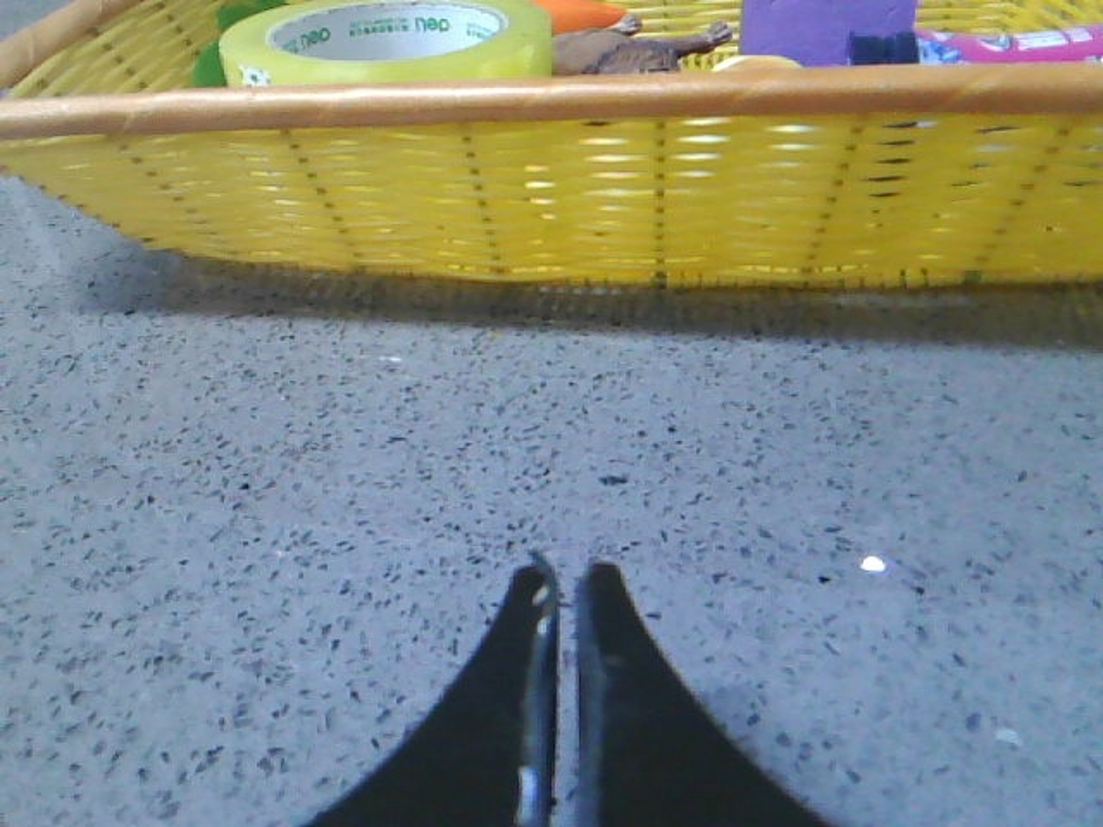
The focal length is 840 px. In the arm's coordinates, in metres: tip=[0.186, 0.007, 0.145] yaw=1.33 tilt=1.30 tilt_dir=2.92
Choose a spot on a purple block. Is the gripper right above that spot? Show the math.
Purple block: pixel (829, 30)
Where the gripper would land: (583, 773)
Offset right in the image ≈ 0.104 m
Offset up in the image ≈ 0.248 m
Image right, in the arm's axes = (cos(yaw), sin(yaw)) = (cos(1.33), sin(1.33)) = (0.238, 0.971)
Image up, in the arm's axes = (-sin(yaw), cos(yaw)) = (-0.971, 0.238)
Move = offset right × image right + offset up × image up = 0.104 × (0.238, 0.971) + 0.248 × (-0.971, 0.238) = (-0.216, 0.160) m
Goal = tip + move = (0.186, 0.007) + (-0.216, 0.160) = (-0.030, 0.167) m
Distance to move = √((-0.216)² + 0.160²) = 0.269 m
Lined up (within 0.02 m)? 0.269 ≥ 0.02, so no
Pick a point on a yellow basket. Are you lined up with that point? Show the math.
Yellow basket: pixel (571, 188)
Where the gripper would land: (583, 773)
Offset right in the image ≈ 0.006 m
Offset up in the image ≈ 0.125 m
Image right, in the arm's axes = (cos(yaw), sin(yaw)) = (cos(1.33), sin(1.33)) = (0.238, 0.971)
Image up, in the arm's axes = (-sin(yaw), cos(yaw)) = (-0.971, 0.238)
Move = offset right × image right + offset up × image up = 0.006 × (0.238, 0.971) + 0.125 × (-0.971, 0.238) = (-0.120, 0.036) m
Goal = tip + move = (0.186, 0.007) + (-0.120, 0.036) = (0.066, 0.043) m
Distance to move = √((-0.120)² + 0.036²) = 0.125 m
Lined up (within 0.02 m)? 0.125 ≥ 0.02, so no
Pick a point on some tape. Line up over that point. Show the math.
Tape: pixel (383, 40)
Where the gripper would land: (583, 773)
Offset right in the image ≈ -0.061 m
Offset up in the image ≈ 0.270 m
Image right, in the arm's axes = (cos(yaw), sin(yaw)) = (cos(1.33), sin(1.33)) = (0.238, 0.971)
Image up, in the arm's axes = (-sin(yaw), cos(yaw)) = (-0.971, 0.238)
Move = offset right × image right + offset up × image up = -0.061 × (0.238, 0.971) + 0.270 × (-0.971, 0.238) = (-0.277, 0.005) m
Goal = tip + move = (0.186, 0.007) + (-0.277, 0.005) = (-0.091, 0.012) m
Distance to move = √((-0.277)² + 0.005²) = 0.277 m
Lined up before moving (within 0.02 m)? 0.277 ≥ 0.02, so no
